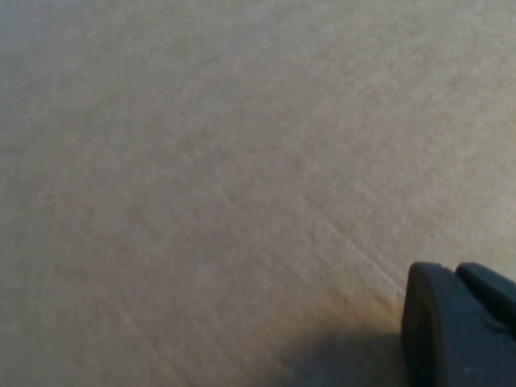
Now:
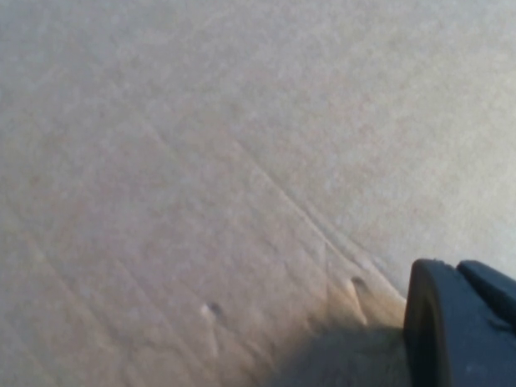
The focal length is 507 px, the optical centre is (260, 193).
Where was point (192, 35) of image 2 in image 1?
[254, 100]
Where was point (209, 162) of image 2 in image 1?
[275, 217]
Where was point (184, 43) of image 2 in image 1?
[248, 108]
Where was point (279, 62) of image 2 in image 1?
[338, 115]
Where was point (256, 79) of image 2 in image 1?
[317, 134]
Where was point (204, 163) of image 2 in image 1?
[271, 219]
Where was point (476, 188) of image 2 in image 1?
out of view
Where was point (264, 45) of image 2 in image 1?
[322, 101]
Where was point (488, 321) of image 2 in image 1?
on the gripper
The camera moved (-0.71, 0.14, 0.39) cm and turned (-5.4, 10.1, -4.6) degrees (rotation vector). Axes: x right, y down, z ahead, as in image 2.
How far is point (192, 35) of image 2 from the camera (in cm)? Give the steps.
Same point in image 1: (254, 100)
Lens distortion: small
Without the rotation = (254, 100) rotated by (5.4, -10.1, 4.6) degrees = (172, 44)
Shift in x = 172 - 192 = -20 px
Pixels from centre = 172 - 260 = -88 px
Depth = (focal length * move right - pixels from centre * move ahead) / shift = (507 * (-0.71) - (-88) * 0.39) / (-20) = (-359.97 - (-34.32)) / (-20) = -325.65 / (-20) = 16.3 cm
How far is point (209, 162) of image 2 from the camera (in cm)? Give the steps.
Same point in image 1: (275, 217)
Lens distortion: small
Without the rotation = (275, 217) rotated by (5.4, -10.1, 4.6) degrees = (185, 167)
Shift in x = 185 - 209 = -24 px
Pixels from centre = 185 - 260 = -75 px
Depth = (focal length * move right - pixels from centre * move ahead) / shift = (507 * (-0.71) - (-75) * 0.39) / (-24) = (-359.97 - (-29.25)) / (-24) = -330.72 / (-24) = 13.8 cm
